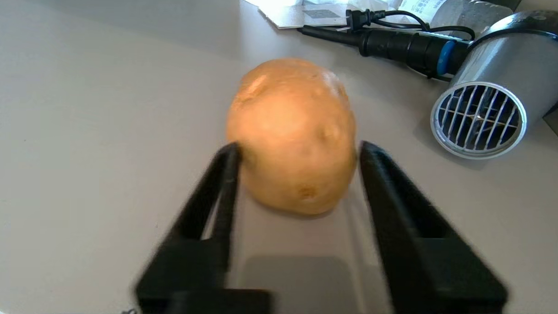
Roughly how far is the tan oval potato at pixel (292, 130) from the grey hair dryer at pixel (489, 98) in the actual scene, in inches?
Somewhere around 5.1 in.
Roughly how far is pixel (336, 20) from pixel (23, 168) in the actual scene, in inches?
Somewhere around 14.8 in.
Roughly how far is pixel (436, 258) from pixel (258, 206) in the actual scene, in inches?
Somewhere around 3.4 in.
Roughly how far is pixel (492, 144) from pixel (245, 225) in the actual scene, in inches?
Somewhere around 6.1 in.
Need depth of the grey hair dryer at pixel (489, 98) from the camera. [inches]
I'd say 6.8 in.
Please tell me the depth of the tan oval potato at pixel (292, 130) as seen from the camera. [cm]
12.4 cm from the camera.
